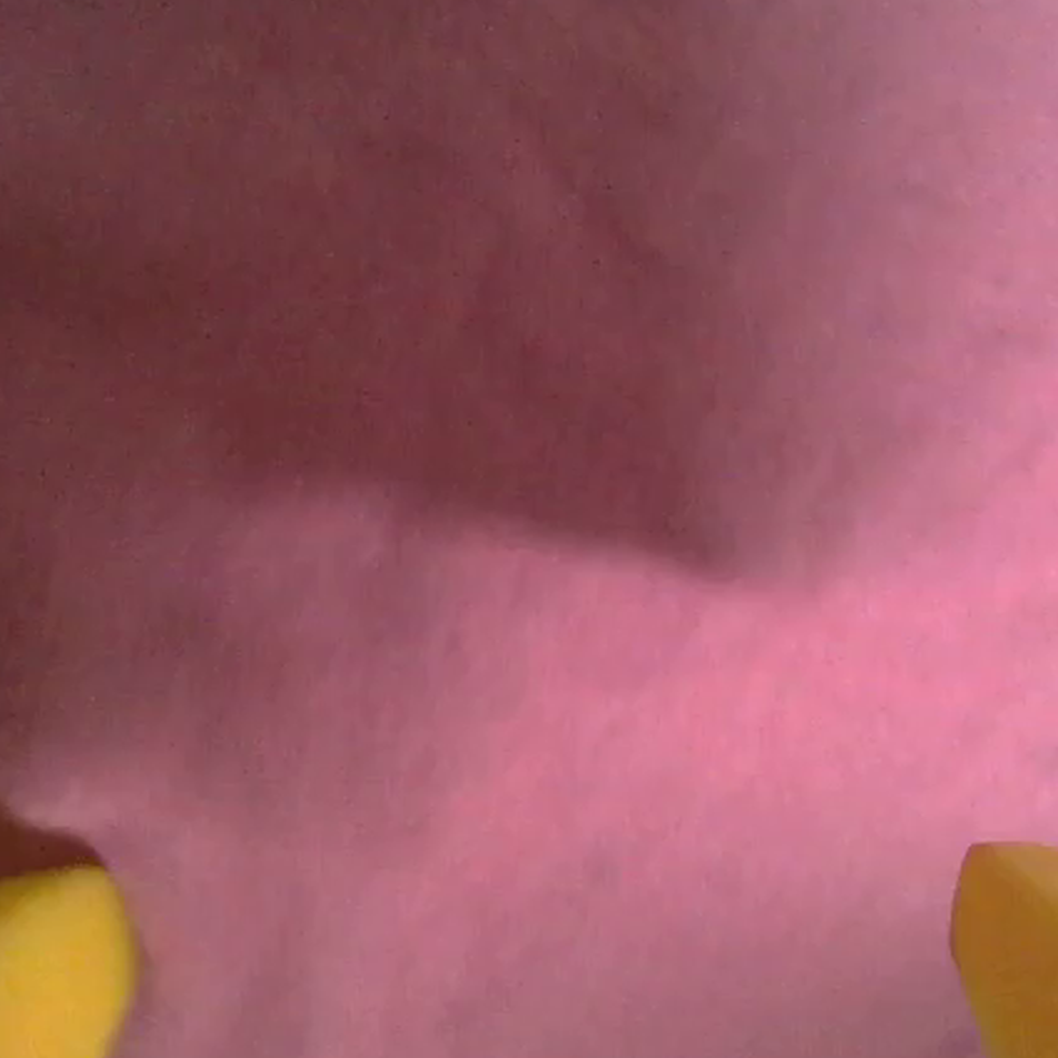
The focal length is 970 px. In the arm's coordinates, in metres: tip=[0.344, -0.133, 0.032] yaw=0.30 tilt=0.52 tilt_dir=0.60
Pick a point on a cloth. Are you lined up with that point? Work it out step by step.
Cloth: pixel (511, 464)
Where the gripper would land: (456, 809)
Error right in the picture ≈ 0.007 m
Error up in the picture ≈ 0.039 m
Picture right, in the arm's axes = (cos(yaw), sin(yaw)) = (cos(0.30), sin(0.30)) = (0.955, 0.296)
Picture up, in the arm's axes = (-sin(yaw), cos(yaw)) = (-0.296, 0.955)
Move = error right * picture right + error up * picture up = 0.007 * (0.955, 0.296) + 0.039 * (-0.296, 0.955) = (-0.005, 0.039) m
Target = tip + move = (0.344, -0.133) + (-0.005, 0.039) = (0.339, -0.094) m
Distance to move = sqrt((-0.005)^2 + 0.039^2) = 0.039 m
Lined up (within 0.02 m)? 0.039 >= 0.02, so no
